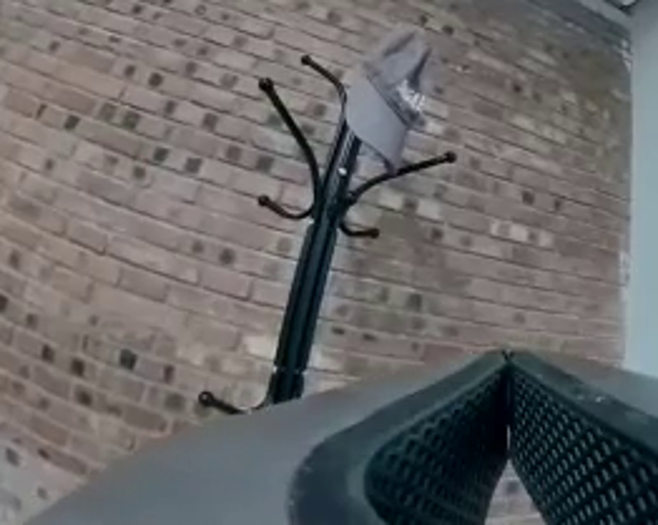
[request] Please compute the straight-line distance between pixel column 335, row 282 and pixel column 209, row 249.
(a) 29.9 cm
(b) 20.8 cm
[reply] a
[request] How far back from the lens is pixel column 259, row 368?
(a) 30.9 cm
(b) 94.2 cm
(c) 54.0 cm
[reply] b
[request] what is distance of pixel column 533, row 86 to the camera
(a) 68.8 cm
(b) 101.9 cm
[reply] b
